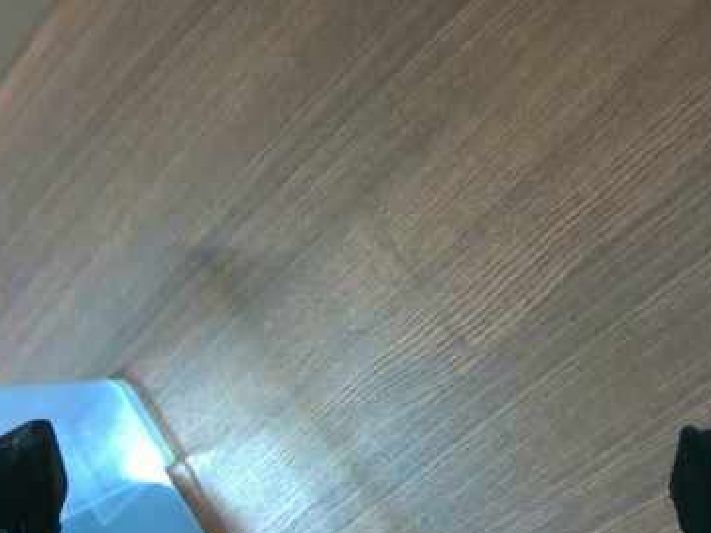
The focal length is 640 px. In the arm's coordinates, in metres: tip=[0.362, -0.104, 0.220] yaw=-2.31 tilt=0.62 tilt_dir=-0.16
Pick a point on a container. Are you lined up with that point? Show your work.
Container: pixel (129, 526)
Where the gripper would land if lowered straight down: (563, 329)
Offset right in the picture ~ -0.222 m
Offset up in the picture ~ -0.109 m
Picture right, in the arm's axes = (cos(yaw), sin(yaw)) = (cos(-2.31), sin(-2.31)) = (-0.674, -0.739)
Picture up, in the arm's axes = (-sin(yaw), cos(yaw)) = (0.739, -0.674)
Move = offset right * picture right + offset up * picture up = -0.222 * (-0.674, -0.739) + (-0.109) * (0.739, -0.674) = (0.069, 0.238) m
Goal = tip + move = (0.362, -0.104) + (0.069, 0.238) = (0.431, 0.134) m
Distance to move = sqrt(0.069**2 + 0.238**2) = 0.248 m
Lined up (within 0.02 m)? 0.248 >= 0.02, so no
